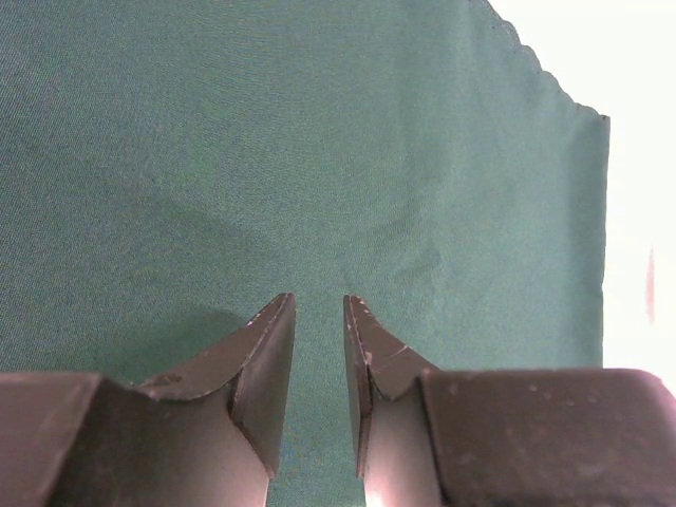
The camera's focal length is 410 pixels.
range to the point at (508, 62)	33.0 cm.
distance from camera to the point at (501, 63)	32.3 cm.
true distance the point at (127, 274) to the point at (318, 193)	9.5 cm.
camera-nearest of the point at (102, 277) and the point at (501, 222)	The point at (102, 277).
